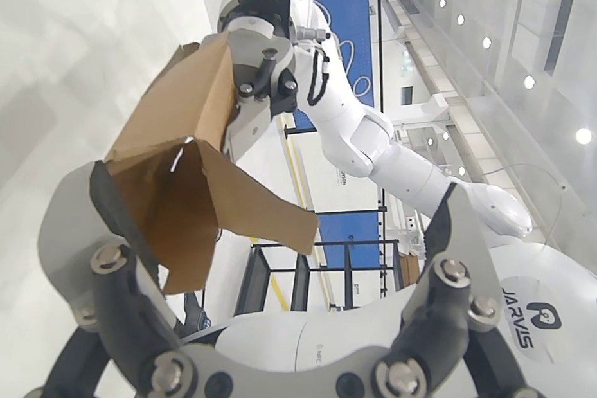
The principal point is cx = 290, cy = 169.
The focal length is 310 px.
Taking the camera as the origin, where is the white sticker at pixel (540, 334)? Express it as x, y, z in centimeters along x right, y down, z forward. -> (26.8, 17.4, 31.0)
